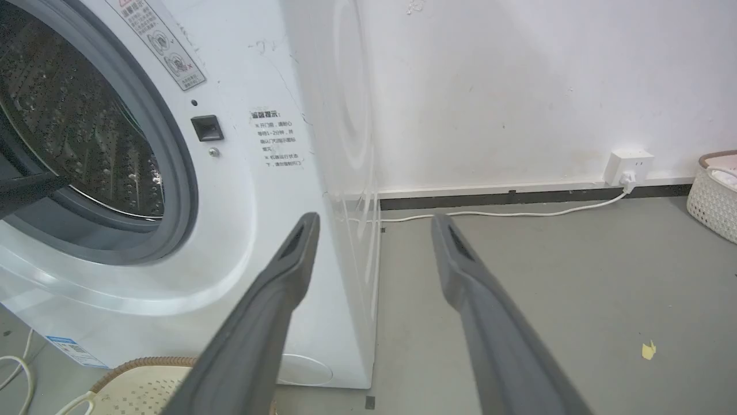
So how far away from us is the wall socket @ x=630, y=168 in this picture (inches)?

28.9

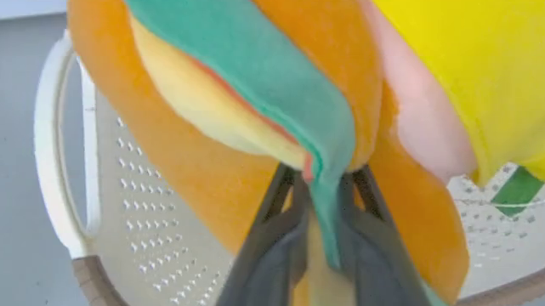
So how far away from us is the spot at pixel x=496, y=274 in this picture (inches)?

8.9

